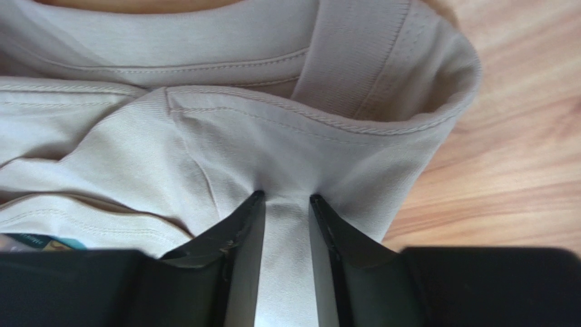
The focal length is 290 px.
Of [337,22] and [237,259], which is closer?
[237,259]

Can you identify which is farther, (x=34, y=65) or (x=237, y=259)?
(x=34, y=65)

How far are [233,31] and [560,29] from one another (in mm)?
96

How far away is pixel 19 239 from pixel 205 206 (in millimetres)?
204

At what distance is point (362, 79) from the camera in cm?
10.3

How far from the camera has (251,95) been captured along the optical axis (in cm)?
11.1

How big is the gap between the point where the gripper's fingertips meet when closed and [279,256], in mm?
38

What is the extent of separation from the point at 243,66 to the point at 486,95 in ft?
0.280

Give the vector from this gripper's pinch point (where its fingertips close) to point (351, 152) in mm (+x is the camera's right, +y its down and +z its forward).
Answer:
(26, -21, -35)

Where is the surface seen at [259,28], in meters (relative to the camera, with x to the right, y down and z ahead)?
(-0.009, -0.046, 0.100)

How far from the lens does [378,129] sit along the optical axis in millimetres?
104

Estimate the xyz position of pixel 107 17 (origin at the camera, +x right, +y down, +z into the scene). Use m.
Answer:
(-0.065, -0.053, 0.105)

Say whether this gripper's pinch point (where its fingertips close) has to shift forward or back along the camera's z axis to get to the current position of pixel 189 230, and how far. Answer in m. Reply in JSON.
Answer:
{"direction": "forward", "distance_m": 0.025}

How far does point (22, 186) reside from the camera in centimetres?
17.0

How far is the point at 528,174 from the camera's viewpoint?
115mm

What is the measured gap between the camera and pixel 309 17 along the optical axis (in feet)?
0.312

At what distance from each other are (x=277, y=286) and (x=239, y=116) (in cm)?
10.8

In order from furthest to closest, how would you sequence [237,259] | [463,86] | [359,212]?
[359,212] → [463,86] → [237,259]

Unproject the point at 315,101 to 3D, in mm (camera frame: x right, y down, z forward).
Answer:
(11, -23, 112)

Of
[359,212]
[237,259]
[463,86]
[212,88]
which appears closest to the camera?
[237,259]

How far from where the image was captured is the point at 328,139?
0.112 metres

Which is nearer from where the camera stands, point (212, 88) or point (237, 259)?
point (237, 259)

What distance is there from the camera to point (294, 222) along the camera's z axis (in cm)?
15.1

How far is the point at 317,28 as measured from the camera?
0.095 metres

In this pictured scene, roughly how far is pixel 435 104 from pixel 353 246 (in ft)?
0.194

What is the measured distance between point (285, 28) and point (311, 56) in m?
0.013

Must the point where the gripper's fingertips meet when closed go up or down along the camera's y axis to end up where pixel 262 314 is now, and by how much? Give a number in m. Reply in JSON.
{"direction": "down", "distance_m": 0.081}
